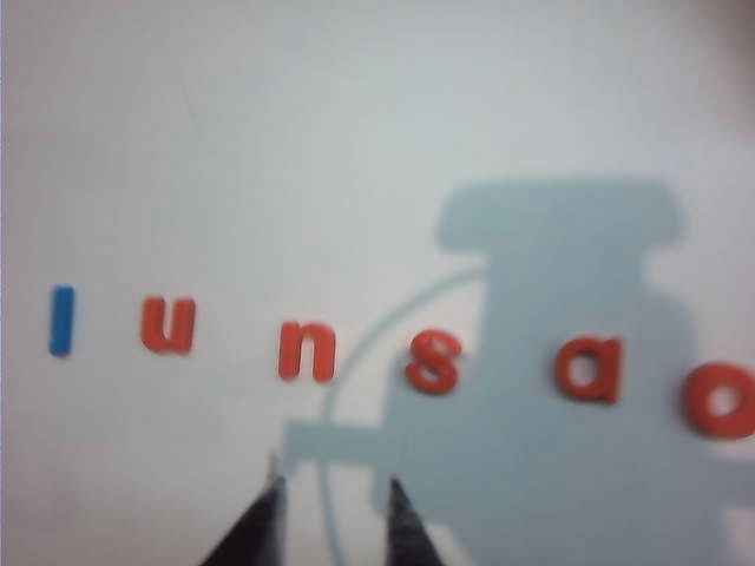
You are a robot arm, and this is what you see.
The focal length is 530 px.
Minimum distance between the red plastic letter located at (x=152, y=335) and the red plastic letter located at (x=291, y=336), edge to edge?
around 4.2cm

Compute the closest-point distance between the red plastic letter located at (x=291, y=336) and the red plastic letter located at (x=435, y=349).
around 3.0cm

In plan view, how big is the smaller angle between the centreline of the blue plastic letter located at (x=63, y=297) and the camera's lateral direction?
around 89 deg

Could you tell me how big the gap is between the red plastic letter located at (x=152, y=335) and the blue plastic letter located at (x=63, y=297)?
around 3.9cm

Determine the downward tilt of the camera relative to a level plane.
around 73 deg

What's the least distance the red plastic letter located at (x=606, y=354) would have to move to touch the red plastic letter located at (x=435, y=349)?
around 3.4cm

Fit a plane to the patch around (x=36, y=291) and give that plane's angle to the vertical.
around 90 deg

